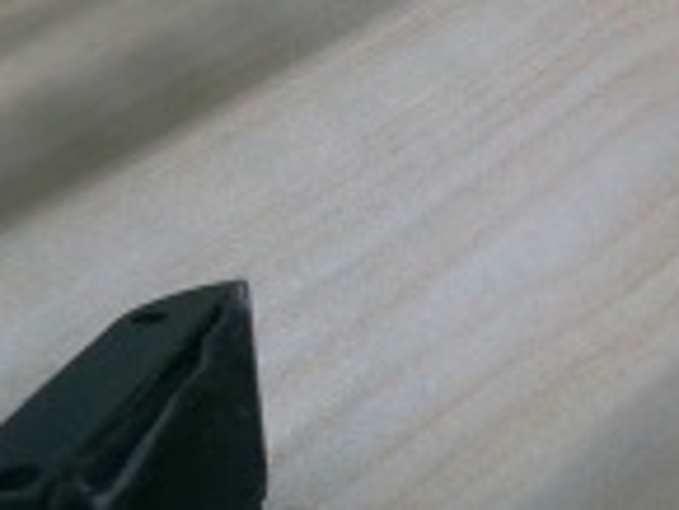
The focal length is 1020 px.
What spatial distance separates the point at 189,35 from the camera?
14.6cm

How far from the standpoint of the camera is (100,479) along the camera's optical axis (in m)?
0.071

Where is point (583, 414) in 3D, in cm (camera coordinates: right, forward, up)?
(3.0, 12.1, -1.9)

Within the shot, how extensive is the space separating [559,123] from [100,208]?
61mm

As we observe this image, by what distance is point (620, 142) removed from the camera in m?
0.140

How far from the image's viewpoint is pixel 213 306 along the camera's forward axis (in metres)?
0.090

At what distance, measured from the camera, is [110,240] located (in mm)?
131

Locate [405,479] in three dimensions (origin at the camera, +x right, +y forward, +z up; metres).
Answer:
(0.008, 0.117, -0.026)

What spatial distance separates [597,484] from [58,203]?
7.3 centimetres

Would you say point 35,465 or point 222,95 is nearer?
point 35,465

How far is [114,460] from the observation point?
7.3cm

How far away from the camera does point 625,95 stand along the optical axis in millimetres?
144

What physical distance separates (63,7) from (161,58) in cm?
1.5

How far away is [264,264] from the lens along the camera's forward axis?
13.0 centimetres

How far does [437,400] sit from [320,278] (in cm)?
2.1

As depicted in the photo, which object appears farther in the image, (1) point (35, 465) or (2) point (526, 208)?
(2) point (526, 208)

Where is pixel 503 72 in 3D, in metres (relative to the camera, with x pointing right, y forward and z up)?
(0.024, 0.145, 0.026)

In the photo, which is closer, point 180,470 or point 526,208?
point 180,470

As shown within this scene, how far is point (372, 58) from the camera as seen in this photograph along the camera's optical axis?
0.477ft

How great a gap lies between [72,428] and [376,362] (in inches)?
2.18

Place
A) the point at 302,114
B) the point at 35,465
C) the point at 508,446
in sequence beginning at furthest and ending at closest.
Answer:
the point at 302,114 → the point at 508,446 → the point at 35,465

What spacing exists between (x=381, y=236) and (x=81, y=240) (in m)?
0.035

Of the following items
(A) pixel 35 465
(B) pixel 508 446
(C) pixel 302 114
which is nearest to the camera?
(A) pixel 35 465
